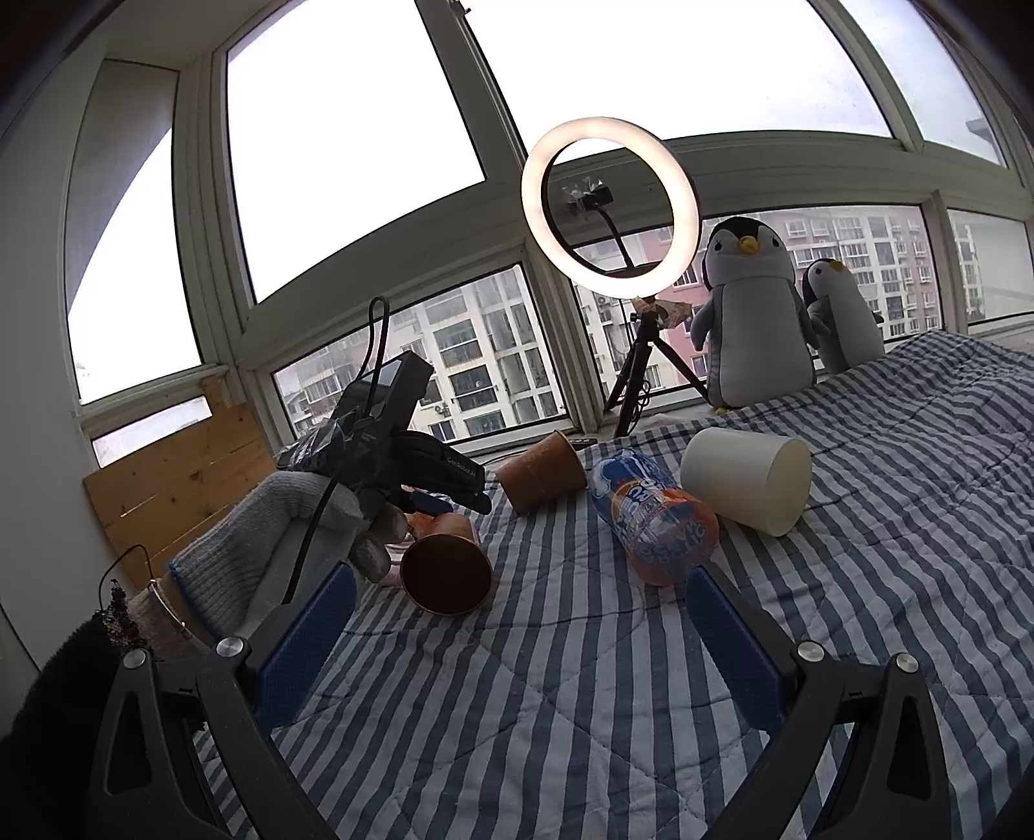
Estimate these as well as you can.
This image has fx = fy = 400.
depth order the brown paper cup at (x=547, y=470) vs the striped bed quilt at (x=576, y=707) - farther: the brown paper cup
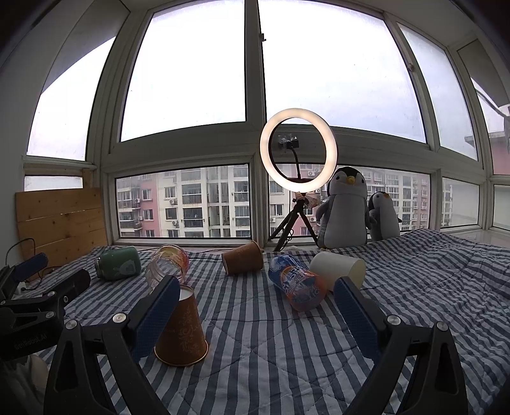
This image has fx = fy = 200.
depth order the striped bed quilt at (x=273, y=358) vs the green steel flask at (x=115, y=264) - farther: the green steel flask
